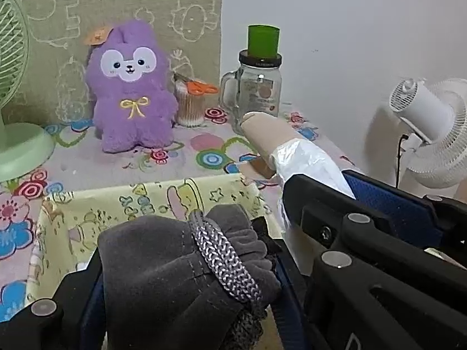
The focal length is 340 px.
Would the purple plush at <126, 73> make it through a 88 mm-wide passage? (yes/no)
No
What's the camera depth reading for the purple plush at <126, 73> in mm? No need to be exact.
Looks like 521 mm.
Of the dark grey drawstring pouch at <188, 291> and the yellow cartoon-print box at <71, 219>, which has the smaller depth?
The dark grey drawstring pouch is closest.
